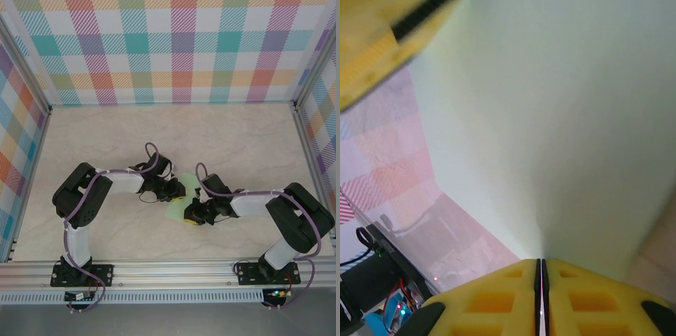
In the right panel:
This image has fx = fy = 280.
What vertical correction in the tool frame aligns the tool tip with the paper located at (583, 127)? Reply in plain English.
It's 5.5 centimeters up.
